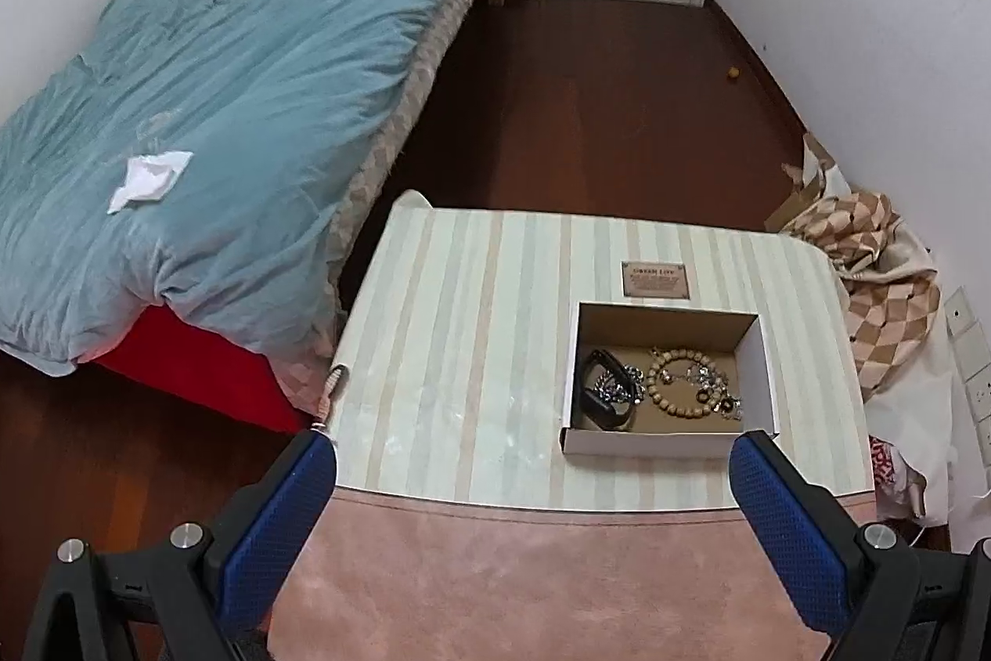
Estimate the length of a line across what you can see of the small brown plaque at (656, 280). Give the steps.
Physical size ≈ 7.7 cm
Edge pixels: (622, 279), (688, 281)
Apparent size = √((688 - 622)² + (281 - 279)²) = 66 px
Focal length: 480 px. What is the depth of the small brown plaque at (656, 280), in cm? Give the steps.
Distance from the camera = focal length · physical size / apparent size = 480 · 7.7 / 66 = 56.0 cm
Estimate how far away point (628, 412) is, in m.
0.42
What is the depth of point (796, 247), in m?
0.55
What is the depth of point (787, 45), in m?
1.34
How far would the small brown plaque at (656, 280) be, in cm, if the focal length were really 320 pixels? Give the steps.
Distance from the camera = focal length · physical size / apparent size = 320 · 7.7 / 66 = 37.3 cm
